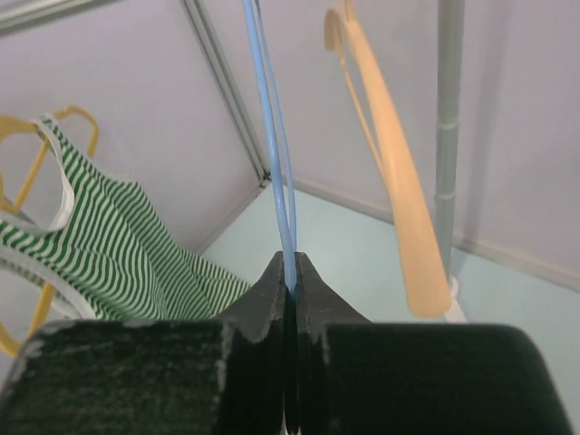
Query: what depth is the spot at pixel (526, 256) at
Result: It's roughly 0.618 m from the lens.
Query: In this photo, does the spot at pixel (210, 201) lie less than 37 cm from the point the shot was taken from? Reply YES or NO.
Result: NO.
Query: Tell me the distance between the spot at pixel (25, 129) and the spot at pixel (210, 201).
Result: It comes to 0.483 m.
